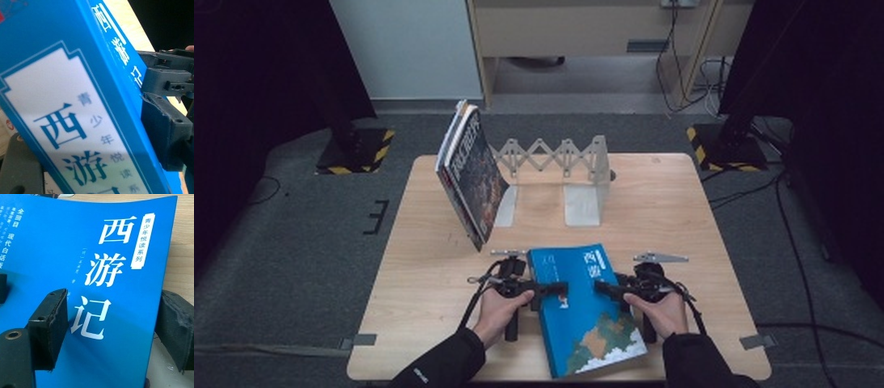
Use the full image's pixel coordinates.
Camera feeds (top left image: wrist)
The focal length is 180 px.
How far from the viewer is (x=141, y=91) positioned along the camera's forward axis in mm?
160

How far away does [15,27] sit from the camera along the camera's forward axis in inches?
1.58

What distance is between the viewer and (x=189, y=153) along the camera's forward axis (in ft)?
0.226

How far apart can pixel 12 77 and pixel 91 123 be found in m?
0.030

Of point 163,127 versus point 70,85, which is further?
point 163,127

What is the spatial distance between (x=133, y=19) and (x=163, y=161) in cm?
40.7

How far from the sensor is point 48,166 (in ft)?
0.195

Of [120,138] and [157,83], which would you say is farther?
[157,83]

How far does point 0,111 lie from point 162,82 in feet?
0.419

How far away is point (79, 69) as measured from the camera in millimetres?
46

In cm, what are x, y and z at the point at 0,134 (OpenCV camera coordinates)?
(-5.7, 2.2, 10.0)

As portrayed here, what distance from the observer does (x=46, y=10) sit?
39 millimetres

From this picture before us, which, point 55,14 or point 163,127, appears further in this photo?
point 163,127

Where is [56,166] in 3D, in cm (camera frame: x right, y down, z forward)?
(-1.4, 2.4, 5.9)

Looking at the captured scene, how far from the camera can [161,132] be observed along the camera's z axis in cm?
7.7

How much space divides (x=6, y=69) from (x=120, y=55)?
120 millimetres

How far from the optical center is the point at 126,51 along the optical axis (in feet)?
0.557
